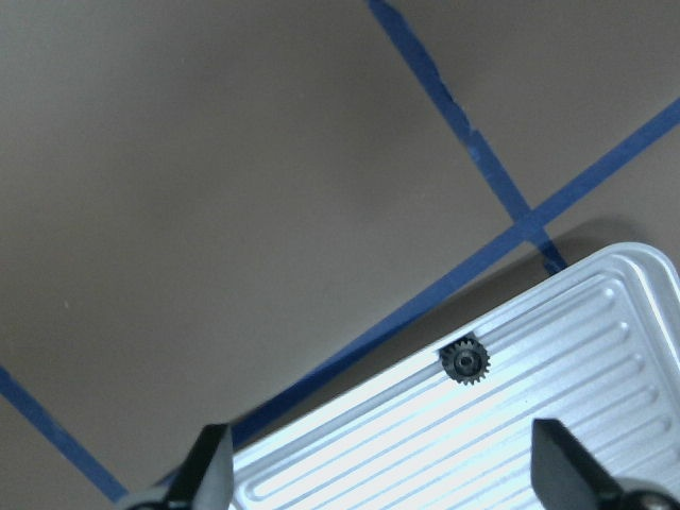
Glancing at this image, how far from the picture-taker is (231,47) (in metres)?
0.208

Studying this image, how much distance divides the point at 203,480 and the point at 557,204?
190 mm

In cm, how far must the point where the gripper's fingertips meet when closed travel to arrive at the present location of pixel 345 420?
8.6

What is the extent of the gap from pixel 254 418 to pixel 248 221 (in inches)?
3.82

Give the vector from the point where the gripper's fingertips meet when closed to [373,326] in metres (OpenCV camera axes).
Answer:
(0.003, -0.023, 0.076)

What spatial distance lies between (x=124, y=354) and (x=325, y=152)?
0.437 ft

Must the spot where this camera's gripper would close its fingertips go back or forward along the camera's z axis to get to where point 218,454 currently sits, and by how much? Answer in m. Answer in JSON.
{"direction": "back", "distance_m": 0.030}

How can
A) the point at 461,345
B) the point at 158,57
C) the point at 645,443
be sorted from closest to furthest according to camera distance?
the point at 158,57
the point at 461,345
the point at 645,443

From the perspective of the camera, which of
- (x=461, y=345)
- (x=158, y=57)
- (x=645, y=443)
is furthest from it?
(x=645, y=443)

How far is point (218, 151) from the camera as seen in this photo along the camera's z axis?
0.709 feet

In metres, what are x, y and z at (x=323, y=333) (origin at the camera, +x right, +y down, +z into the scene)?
(-0.009, 0.037, 0.235)

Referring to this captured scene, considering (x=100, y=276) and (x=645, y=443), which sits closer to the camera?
(x=100, y=276)

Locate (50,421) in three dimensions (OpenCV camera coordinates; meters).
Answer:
(-0.141, 0.080, 0.237)

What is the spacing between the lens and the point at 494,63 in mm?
215

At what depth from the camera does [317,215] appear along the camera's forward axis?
0.224 metres

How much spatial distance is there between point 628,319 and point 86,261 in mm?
257

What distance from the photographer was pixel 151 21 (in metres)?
0.204

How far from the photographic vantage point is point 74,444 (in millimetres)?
240

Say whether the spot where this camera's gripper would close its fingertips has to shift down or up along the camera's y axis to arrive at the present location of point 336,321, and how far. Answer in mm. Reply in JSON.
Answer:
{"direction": "up", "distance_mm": 26}

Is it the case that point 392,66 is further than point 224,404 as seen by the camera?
No

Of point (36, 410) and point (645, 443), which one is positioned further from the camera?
point (645, 443)

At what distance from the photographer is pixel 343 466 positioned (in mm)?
248

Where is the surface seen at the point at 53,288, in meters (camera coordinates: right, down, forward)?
(-0.131, 0.015, 0.224)

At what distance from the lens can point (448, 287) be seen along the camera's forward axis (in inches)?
9.22

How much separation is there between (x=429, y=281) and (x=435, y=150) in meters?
0.060

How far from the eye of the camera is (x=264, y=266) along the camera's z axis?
228mm

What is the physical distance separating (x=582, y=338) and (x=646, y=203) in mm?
71
